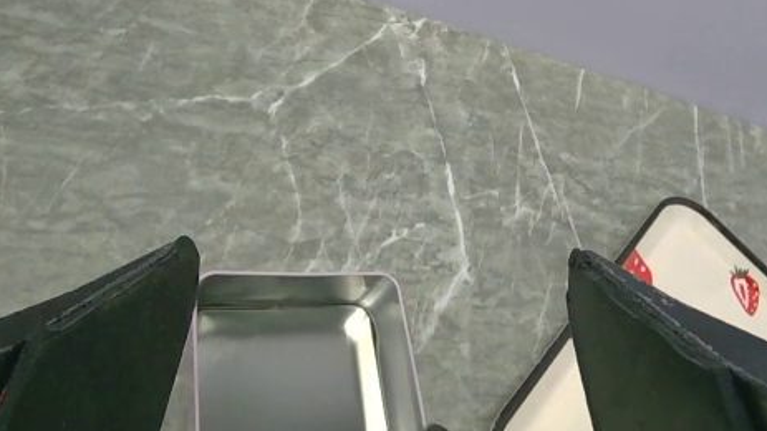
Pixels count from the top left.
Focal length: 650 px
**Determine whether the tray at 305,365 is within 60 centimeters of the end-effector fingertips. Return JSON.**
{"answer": true}

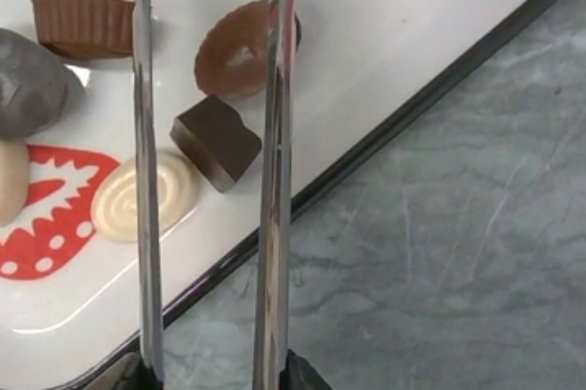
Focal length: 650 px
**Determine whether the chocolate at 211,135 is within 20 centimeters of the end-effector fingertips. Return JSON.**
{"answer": true}

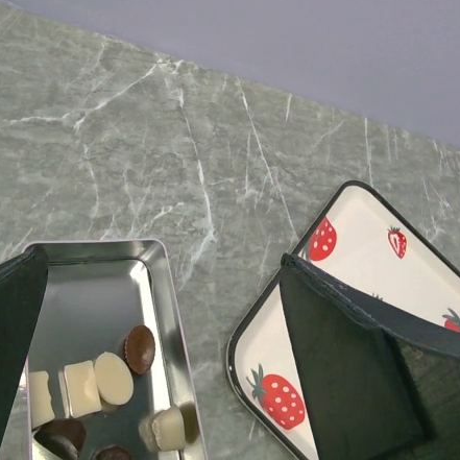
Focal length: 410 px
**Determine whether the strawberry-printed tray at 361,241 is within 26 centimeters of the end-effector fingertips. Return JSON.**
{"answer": false}

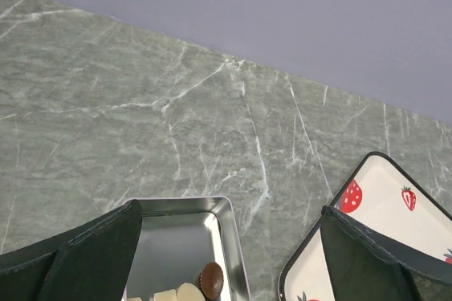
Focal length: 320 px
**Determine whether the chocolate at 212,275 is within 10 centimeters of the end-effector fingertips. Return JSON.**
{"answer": false}

